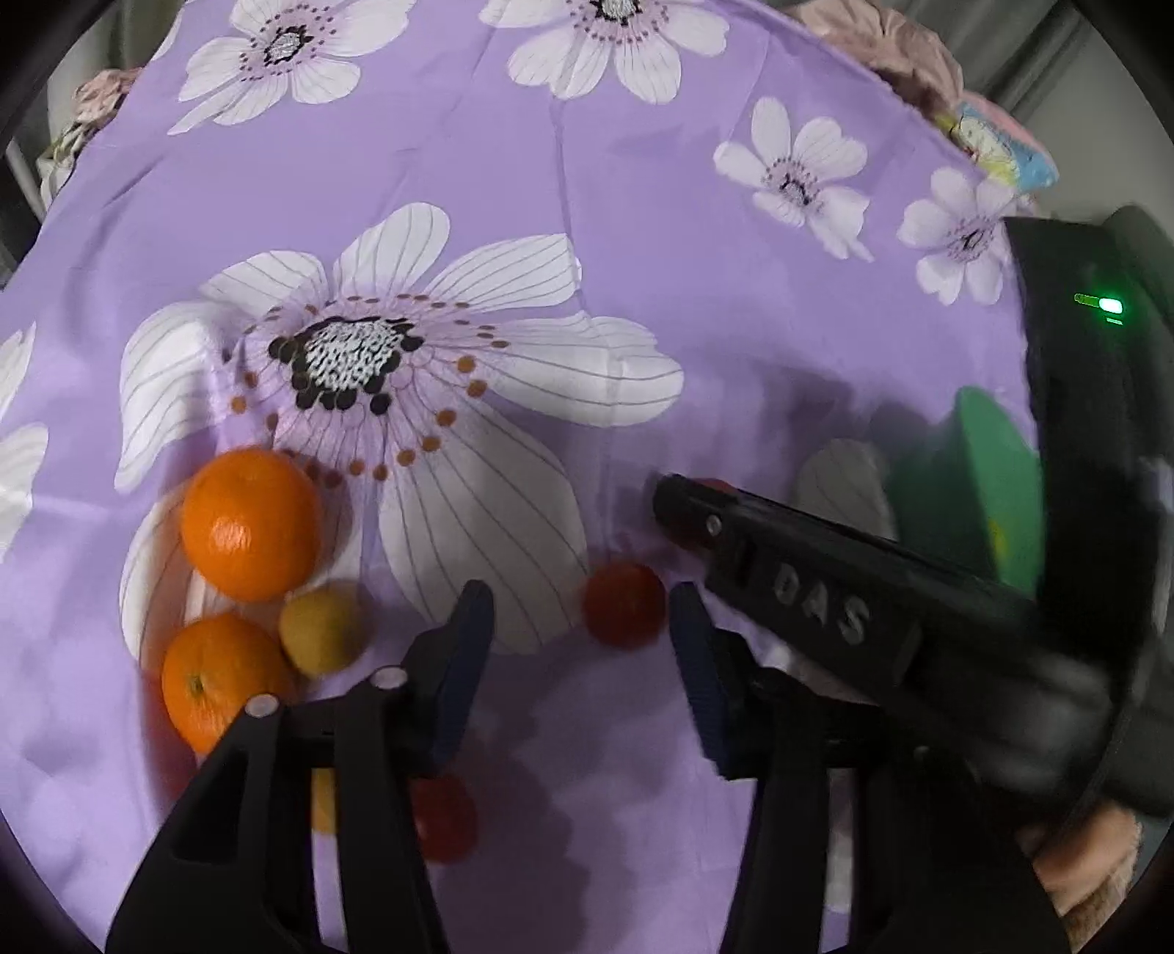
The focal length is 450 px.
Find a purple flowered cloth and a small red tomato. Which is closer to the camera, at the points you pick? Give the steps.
Purple flowered cloth: pixel (503, 263), depth ~ 19.9 cm
Small red tomato: pixel (625, 614), depth ~ 12.9 cm
Comparison: 12.9 < 19.9
Answer: small red tomato
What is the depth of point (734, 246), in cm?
27.4
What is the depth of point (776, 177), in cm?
40.0
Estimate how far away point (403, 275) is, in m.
0.175
